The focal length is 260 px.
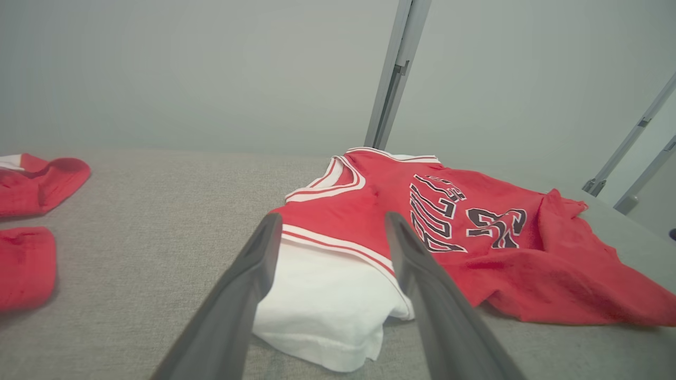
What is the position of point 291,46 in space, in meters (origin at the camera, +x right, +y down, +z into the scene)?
(-0.099, -0.330, 0.543)

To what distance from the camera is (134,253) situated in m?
0.20

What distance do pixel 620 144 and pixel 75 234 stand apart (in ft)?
4.93

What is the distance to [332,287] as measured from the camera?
6.88 inches

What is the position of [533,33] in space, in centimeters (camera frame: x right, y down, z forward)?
(49.9, -43.3, 63.7)

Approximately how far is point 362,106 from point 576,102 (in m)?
0.71

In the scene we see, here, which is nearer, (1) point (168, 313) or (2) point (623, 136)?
(1) point (168, 313)

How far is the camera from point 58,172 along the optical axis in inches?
10.09

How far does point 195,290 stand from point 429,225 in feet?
0.71

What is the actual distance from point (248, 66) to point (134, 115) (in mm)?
268

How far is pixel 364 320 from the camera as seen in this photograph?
16.3 centimetres

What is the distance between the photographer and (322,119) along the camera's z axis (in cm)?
65.0

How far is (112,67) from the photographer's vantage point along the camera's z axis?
48.3cm

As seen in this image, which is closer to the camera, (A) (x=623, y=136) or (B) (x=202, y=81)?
(B) (x=202, y=81)

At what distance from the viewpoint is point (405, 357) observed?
17.1cm

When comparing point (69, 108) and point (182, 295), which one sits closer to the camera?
point (182, 295)

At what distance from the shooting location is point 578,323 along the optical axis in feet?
0.68

